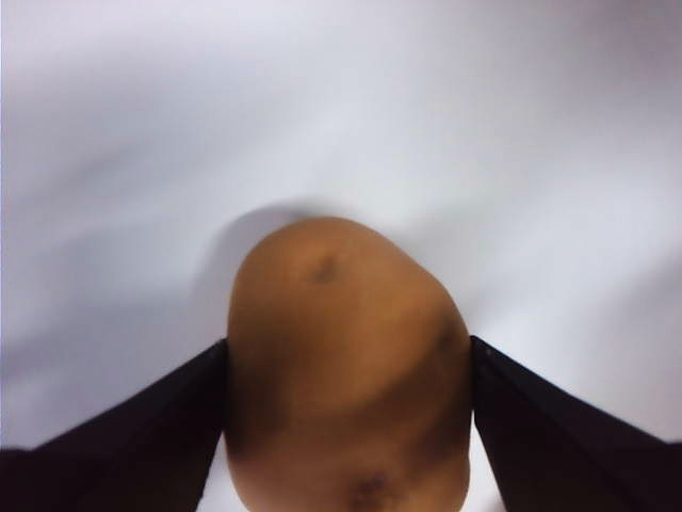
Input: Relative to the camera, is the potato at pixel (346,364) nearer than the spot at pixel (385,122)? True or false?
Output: True
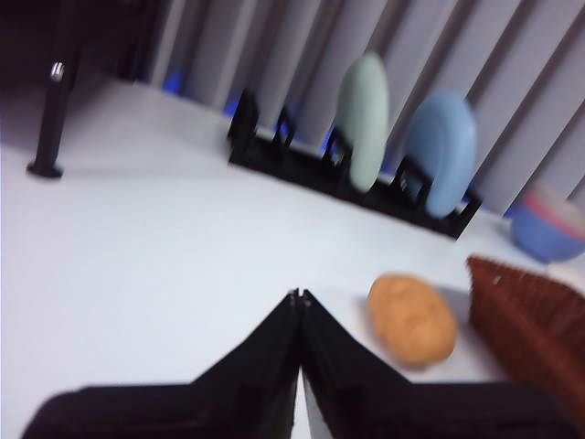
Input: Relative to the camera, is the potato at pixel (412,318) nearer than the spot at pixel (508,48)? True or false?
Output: True
